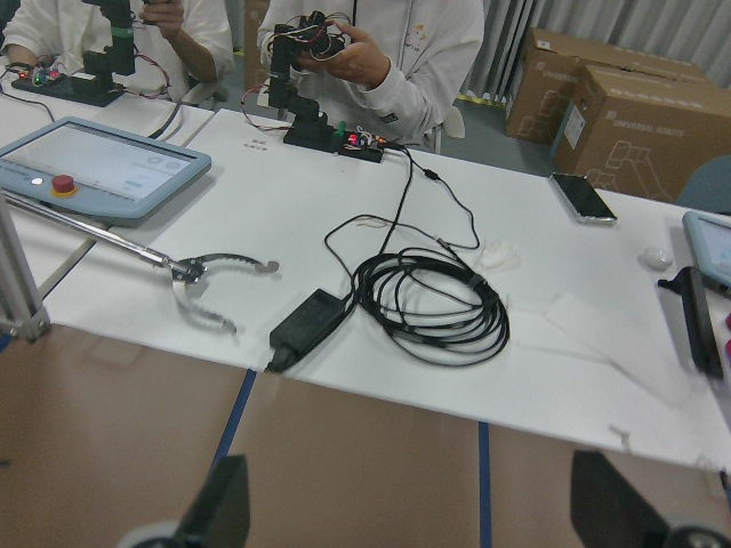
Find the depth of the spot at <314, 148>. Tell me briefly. Roughly 1.048 meters from the viewpoint.
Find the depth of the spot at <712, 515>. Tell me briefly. Roughly 0.494 meters from the viewpoint.
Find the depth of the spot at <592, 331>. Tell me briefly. Roughly 0.768 meters from the viewpoint.
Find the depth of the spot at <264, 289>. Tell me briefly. Roughly 0.736 meters from the viewpoint.
